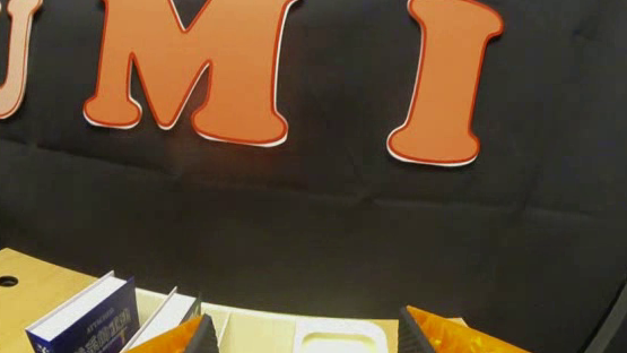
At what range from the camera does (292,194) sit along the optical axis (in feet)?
1.890

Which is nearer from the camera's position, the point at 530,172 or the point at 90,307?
the point at 90,307

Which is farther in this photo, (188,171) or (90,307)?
(188,171)

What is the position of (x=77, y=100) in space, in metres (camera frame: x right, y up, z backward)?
(-0.413, 0.147, -0.521)

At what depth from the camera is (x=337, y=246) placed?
0.612 meters

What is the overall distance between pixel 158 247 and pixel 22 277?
1.213 feet

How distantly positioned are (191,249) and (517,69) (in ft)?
2.184

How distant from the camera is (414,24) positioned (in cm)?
47.2

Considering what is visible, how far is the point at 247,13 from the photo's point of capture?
1.541 feet

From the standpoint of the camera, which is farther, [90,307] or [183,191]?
[183,191]

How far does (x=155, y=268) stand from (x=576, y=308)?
0.964m

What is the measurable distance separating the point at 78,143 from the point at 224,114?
0.294 meters

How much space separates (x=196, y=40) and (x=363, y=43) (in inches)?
9.80

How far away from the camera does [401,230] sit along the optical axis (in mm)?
596

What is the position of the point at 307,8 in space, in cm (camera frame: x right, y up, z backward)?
(-0.5, 27.3, -46.8)

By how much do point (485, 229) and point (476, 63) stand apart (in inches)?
12.66

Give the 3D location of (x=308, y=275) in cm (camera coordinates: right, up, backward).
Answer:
(-0.7, -20.6, -63.9)

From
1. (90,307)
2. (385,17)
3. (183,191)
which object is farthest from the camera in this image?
(183,191)

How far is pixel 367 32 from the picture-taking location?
0.478 metres

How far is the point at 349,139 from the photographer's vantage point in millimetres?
539

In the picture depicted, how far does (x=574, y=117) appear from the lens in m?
0.509

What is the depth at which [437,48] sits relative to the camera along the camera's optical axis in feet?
1.580

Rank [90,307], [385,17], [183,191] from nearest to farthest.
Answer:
[90,307] → [385,17] → [183,191]
